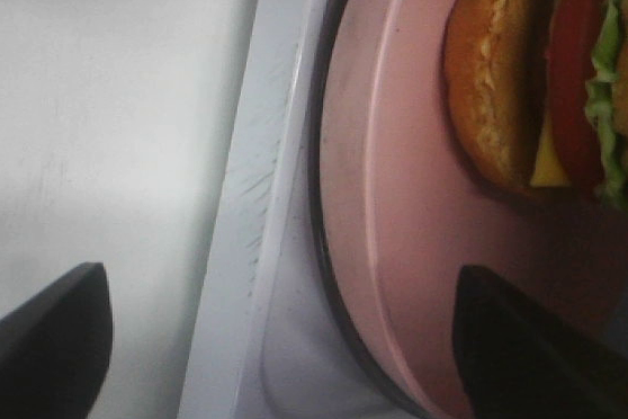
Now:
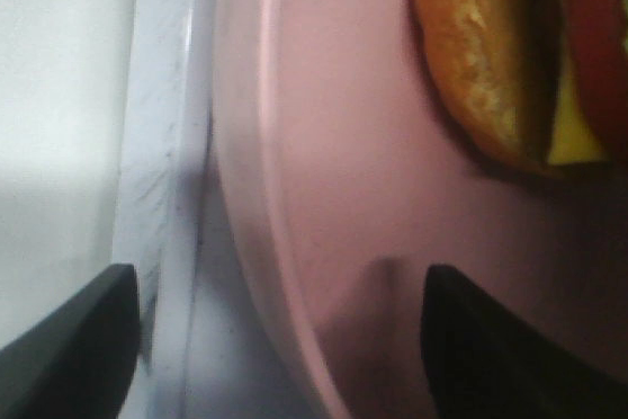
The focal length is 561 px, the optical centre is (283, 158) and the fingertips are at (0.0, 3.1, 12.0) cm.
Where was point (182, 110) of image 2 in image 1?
[286, 133]
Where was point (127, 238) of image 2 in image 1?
[232, 220]
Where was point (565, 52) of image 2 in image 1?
[547, 111]
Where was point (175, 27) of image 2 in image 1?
[285, 74]
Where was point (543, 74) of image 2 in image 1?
[530, 124]
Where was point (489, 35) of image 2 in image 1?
[496, 94]
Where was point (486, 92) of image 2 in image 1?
[491, 133]
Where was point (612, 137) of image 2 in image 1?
[574, 171]
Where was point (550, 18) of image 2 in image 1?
[538, 86]
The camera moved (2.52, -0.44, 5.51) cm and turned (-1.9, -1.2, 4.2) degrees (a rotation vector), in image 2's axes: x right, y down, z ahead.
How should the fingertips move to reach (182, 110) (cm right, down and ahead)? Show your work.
Match in image 1: (286, 133)
Lens distortion: small
With the camera's turn undone = (286, 133) rotated by (1.9, 1.2, -4.2) degrees = (295, 114)
Shift in x = 295 - 182 = 113 px
Pixels from centre = 295 - 283 = 12 px
Depth = (focal length * move right - pixels from centre * move ahead) / shift = (561 * 2.52 - 12 * 5.51) / 113 = (1413.72 - 66.12) / 113 = 1347.6 / 113 = 11.9 cm
Right of the camera = (x - centre x) * depth / focal length = (182 - 283) * 11.9 / 561 = -2.1 cm
Down from the camera = (y - centre y) * depth / focal length = (110 - 158) * 11.9 / 561 = -1.0 cm
Offset = (right, down, depth) - fingertips = (-2.1, -1.0, 11.9) - (0.0, 3.1, 12.0) = (-2.1, -4.1, -0.1) cm
Between the fingers? no
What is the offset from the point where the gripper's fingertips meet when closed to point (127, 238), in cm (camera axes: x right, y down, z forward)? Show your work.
Match in image 1: (232, 220)
Lens distortion: small
With the camera's turn undone = (232, 220) rotated by (1.9, 1.2, -4.2) degrees = (248, 204)
Shift in x = 248 - 127 = 121 px
Pixels from centre = 248 - 283 = -35 px
Depth = (focal length * move right - pixels from centre * move ahead) / shift = (561 * 2.52 - (-35) * 5.51) / 121 = (1413.72 - (-192.85)) / 121 = 1606.57 / 121 = 13.3 cm
Right of the camera = (x - centre x) * depth / focal length = (127 - 283) * 13.3 / 561 = -3.7 cm
Down from the camera = (y - centre y) * depth / focal length = (238 - 158) * 13.3 / 561 = 1.9 cm
Offset = (right, down, depth) - fingertips = (-3.7, 1.9, 13.3) - (0.0, 3.1, 12.0) = (-3.7, -1.2, 1.3) cm
Between the fingers? no
